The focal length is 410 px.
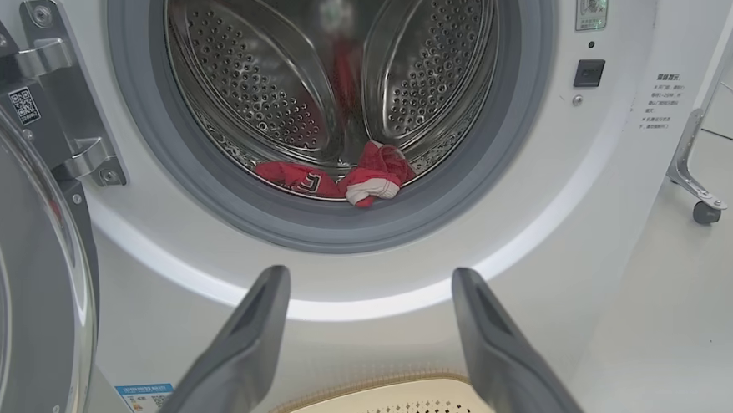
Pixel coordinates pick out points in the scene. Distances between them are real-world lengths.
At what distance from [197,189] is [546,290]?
1.108ft

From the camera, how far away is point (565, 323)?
0.433 meters

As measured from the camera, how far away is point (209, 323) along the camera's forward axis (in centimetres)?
38.9

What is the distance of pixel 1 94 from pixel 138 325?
0.240 metres

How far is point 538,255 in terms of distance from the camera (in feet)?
1.228

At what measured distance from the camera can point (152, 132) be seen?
0.995 feet

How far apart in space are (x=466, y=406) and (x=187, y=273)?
0.314 m

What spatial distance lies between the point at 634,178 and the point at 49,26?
0.446 m

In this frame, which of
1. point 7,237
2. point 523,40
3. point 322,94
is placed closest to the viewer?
point 7,237

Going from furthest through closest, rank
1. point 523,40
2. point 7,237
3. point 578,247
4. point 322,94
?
point 322,94 → point 578,247 → point 523,40 → point 7,237

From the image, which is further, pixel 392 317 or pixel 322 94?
pixel 322 94

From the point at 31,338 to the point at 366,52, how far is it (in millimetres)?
512

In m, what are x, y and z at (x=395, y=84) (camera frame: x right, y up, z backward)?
(0.044, 0.181, -0.613)

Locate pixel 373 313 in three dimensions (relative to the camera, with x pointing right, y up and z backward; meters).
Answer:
(0.008, -0.108, -0.405)

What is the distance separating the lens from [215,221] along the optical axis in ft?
1.162

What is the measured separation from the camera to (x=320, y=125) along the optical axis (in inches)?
26.52

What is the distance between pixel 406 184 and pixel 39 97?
0.289 metres

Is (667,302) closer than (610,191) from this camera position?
No

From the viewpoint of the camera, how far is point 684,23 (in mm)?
267

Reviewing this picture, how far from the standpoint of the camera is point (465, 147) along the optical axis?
0.356 meters

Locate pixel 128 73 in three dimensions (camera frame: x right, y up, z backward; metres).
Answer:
(-0.162, 0.090, -0.280)

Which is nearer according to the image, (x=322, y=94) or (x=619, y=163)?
(x=619, y=163)

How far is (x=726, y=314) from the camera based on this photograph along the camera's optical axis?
0.669 m
